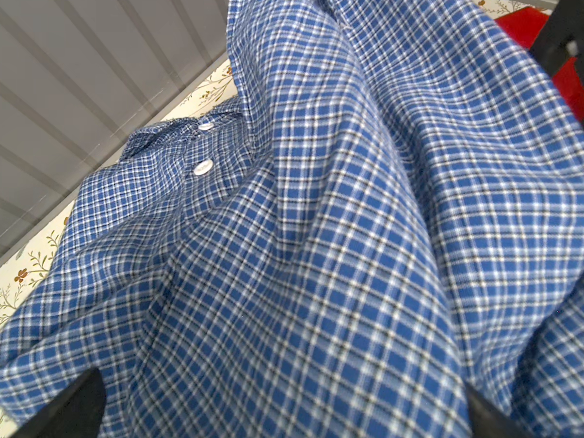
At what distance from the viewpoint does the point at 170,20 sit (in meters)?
0.414

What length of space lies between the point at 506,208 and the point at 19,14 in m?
0.454

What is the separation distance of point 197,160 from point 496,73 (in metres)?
0.165

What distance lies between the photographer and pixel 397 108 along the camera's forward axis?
4.76 inches

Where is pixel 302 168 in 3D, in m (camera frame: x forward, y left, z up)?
(0.102, -0.003, 0.015)

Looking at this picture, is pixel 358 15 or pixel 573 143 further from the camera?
pixel 358 15

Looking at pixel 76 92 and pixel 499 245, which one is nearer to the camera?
pixel 499 245

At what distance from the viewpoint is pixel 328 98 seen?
0.353 feet

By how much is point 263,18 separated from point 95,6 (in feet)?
1.111

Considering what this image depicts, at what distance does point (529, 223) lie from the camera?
93 millimetres

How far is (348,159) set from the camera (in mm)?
91

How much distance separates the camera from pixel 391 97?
125 mm

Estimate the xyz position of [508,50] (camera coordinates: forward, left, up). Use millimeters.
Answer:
(110, -70, 52)

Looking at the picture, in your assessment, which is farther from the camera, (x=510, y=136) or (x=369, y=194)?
(x=510, y=136)

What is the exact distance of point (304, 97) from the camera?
111 mm

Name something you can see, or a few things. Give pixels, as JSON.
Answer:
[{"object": "cloth", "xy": [303, 210]}]

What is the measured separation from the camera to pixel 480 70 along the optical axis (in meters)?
0.115

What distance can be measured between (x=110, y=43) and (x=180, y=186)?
30.1 cm
